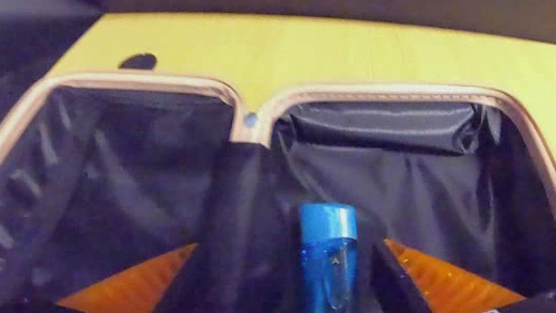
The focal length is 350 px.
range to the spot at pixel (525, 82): 34.9 cm
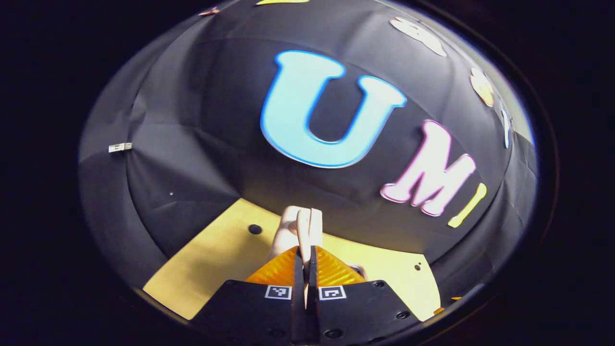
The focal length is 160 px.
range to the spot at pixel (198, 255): 31.4 cm
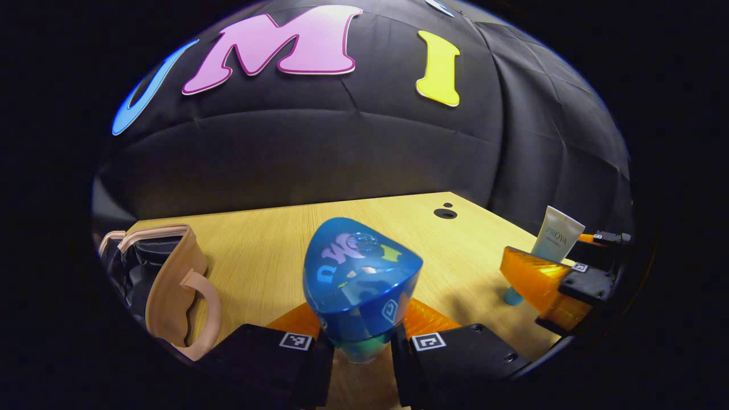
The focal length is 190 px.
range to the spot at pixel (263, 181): 33.2 cm
